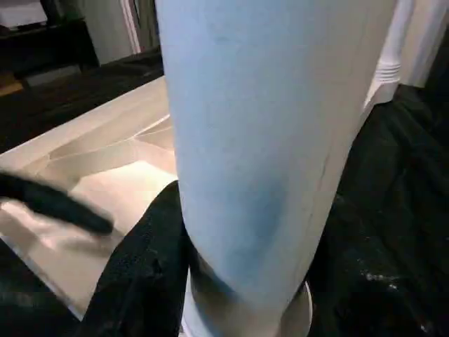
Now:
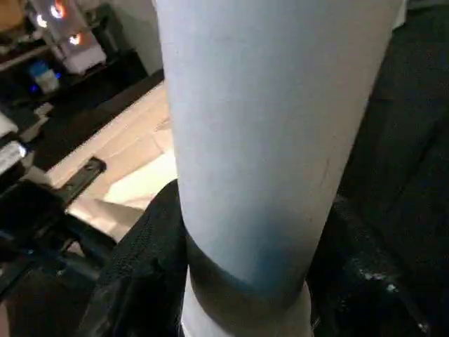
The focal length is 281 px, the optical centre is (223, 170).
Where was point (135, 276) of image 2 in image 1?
on the gripper
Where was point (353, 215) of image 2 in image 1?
on the gripper
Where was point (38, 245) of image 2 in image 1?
out of view
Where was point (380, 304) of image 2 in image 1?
on the gripper
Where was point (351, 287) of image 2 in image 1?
on the gripper
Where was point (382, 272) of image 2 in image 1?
on the gripper
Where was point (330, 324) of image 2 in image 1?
on the gripper
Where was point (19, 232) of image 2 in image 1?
out of view
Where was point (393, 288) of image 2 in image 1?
on the gripper
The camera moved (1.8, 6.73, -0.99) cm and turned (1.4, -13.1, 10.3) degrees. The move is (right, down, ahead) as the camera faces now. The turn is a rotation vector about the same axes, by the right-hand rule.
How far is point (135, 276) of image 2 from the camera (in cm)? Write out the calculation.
In image 1: it moves with the camera, so can't triangulate
Estimated depth ~ 6.2 cm
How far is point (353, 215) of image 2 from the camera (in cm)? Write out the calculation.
In image 1: it moves with the camera, so can't triangulate
Estimated depth ~ 8.1 cm
